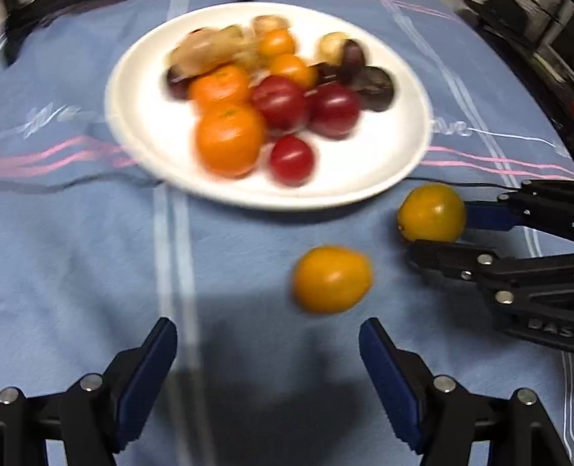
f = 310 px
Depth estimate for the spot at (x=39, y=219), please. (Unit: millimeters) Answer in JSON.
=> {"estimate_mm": 162}
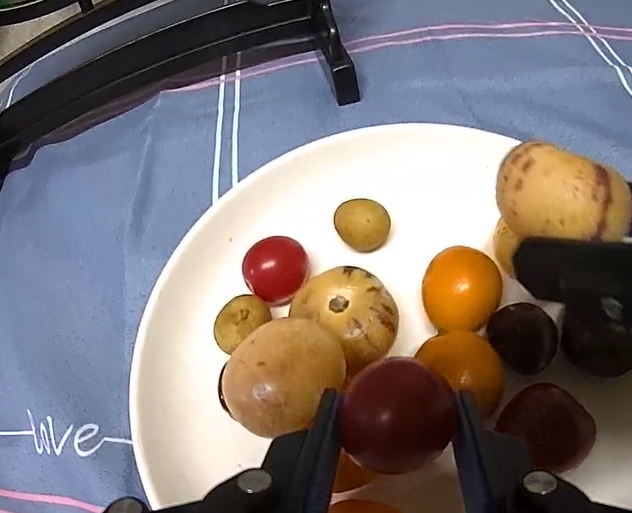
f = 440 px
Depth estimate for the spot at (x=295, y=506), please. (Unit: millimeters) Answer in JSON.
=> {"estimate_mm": 72}
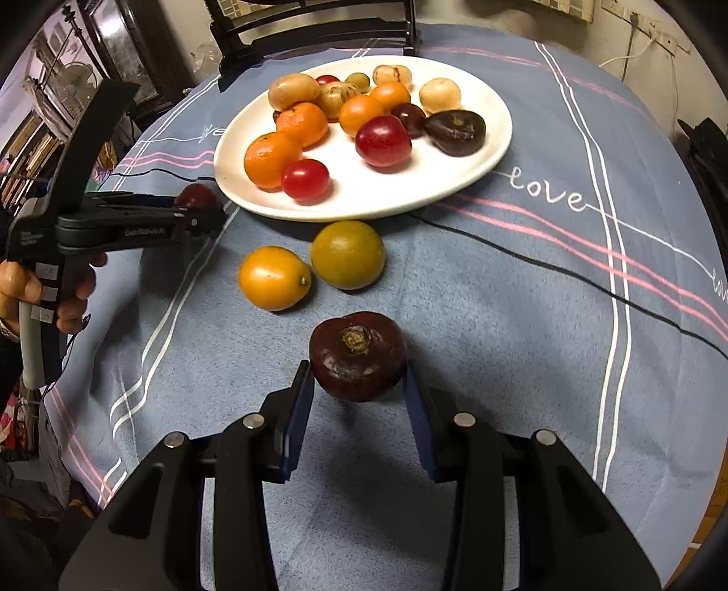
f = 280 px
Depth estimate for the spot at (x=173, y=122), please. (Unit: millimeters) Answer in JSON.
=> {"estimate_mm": 329}
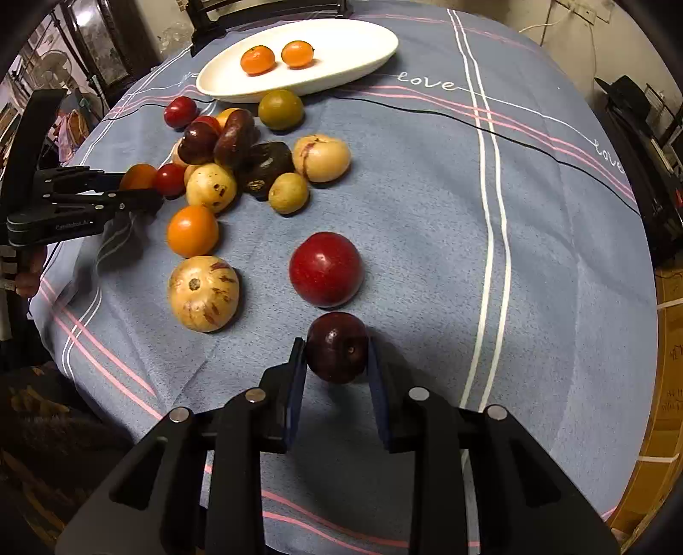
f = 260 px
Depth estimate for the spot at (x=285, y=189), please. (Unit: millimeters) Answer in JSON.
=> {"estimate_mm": 157}
